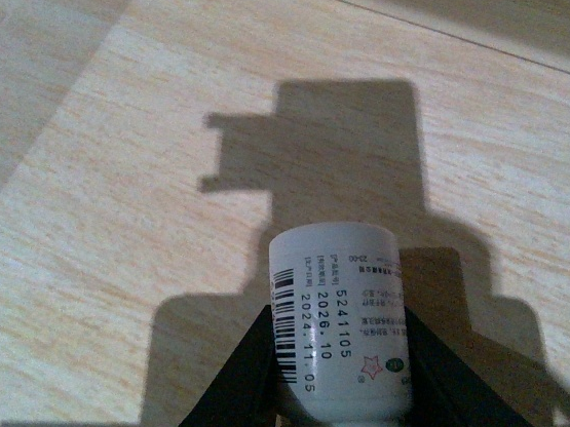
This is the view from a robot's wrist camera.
The spot at column 469, row 342 or the medicine bottle at pixel column 340, row 309, farther from camera?
Options: the spot at column 469, row 342 | the medicine bottle at pixel column 340, row 309
the spot at column 469, row 342

What's the straight distance from the spot at column 549, row 161 over to the medicine bottle at pixel column 340, row 309?
Options: 87 mm | 59 mm
87 mm

depth from camera for the spot at column 120, row 359
Options: 108 mm | 62 mm
108 mm

Which of the spot at column 435, row 41 and the spot at column 172, row 297 is at the front, depth-wise?
Options: the spot at column 172, row 297 | the spot at column 435, row 41
the spot at column 172, row 297

Could you work out the distance between the spot at column 120, row 359 and the spot at column 19, row 163?
Options: 21 mm | 47 mm | 70 mm | 31 mm
70 mm

